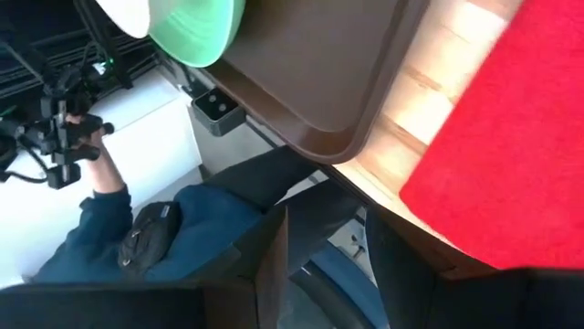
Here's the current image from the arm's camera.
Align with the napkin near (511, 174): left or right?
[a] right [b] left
a
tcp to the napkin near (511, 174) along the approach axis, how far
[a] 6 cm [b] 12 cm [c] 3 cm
a
